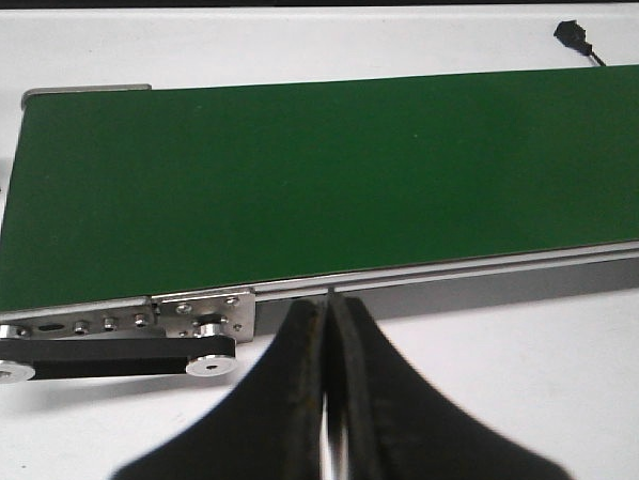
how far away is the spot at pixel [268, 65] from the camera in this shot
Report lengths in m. 0.469
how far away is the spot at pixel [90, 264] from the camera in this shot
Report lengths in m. 0.277
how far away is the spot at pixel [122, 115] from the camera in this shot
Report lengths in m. 0.332
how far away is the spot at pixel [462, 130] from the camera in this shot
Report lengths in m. 0.352
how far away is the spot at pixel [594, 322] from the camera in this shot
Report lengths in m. 0.363
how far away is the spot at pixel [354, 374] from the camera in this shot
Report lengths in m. 0.087
